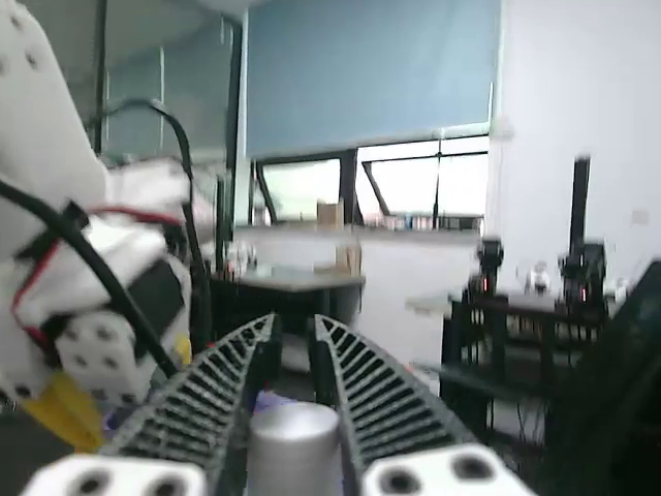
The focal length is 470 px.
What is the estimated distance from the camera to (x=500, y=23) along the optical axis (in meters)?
2.102

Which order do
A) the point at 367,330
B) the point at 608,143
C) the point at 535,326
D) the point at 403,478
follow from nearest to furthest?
1. the point at 403,478
2. the point at 535,326
3. the point at 608,143
4. the point at 367,330

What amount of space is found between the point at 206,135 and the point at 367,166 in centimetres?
131.9

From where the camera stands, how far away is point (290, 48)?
297.5cm

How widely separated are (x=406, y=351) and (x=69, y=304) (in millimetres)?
2380

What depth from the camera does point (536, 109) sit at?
79.07 inches

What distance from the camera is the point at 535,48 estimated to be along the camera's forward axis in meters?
2.006

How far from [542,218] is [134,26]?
8.608 ft

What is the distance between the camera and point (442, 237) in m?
2.299

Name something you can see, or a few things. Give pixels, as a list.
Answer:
- pale cylinder [293,444]

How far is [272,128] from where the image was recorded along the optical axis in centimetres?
311.0

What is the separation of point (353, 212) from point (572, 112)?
1.201m

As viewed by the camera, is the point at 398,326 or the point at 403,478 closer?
the point at 403,478

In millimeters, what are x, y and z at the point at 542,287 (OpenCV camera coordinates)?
(658, 138, 1422)

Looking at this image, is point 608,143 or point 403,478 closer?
point 403,478

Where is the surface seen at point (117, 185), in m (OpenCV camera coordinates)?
(-0.080, -0.022, 0.180)

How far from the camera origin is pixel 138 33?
2.952m

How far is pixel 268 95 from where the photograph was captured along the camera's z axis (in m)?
3.125
